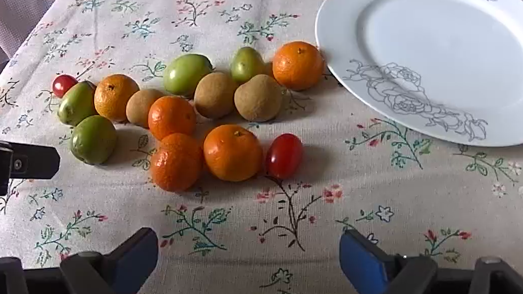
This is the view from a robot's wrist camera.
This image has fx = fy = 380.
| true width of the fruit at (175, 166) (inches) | 1 |
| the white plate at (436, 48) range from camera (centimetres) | 25 |
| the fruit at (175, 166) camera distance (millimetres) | 196 |
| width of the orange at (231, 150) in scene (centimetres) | 3 |
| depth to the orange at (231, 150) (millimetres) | 196 |
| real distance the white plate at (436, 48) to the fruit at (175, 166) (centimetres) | 20 |
